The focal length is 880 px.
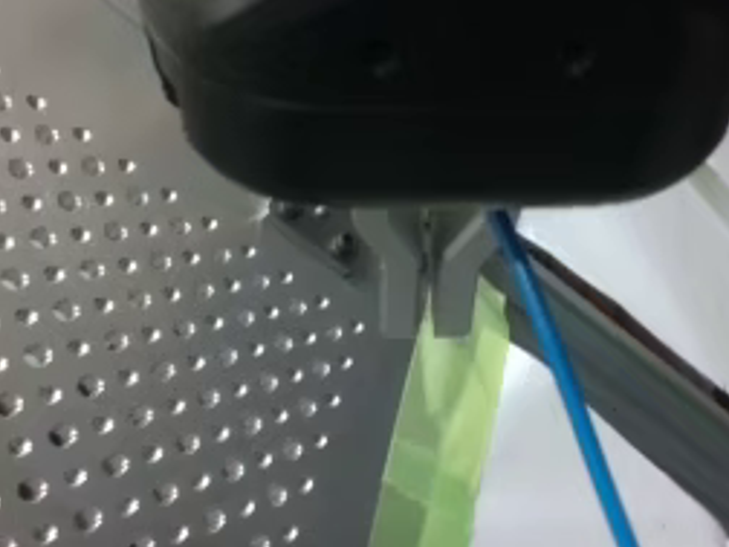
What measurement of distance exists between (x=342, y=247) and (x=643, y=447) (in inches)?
8.71

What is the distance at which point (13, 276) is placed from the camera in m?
0.306

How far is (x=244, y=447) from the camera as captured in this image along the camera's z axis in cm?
33.0

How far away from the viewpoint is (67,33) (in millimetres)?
361

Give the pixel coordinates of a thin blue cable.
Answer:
(571,397)

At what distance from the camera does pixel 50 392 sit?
296 mm

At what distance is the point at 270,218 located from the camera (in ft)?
1.260

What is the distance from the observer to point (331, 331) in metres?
0.384

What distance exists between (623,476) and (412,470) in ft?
0.471

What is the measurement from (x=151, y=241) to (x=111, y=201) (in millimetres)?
22

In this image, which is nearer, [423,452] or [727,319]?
[423,452]

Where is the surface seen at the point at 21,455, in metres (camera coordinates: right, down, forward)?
(-0.109, 0.058, 0.280)

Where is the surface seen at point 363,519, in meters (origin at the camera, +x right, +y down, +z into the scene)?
(-0.001, 0.098, 0.349)

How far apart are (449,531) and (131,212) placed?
18.6 centimetres

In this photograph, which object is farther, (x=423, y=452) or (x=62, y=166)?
(x=423, y=452)

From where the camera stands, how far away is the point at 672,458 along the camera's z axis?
1.665 ft

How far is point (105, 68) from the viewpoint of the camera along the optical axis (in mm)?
365

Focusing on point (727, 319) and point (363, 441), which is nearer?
point (363, 441)
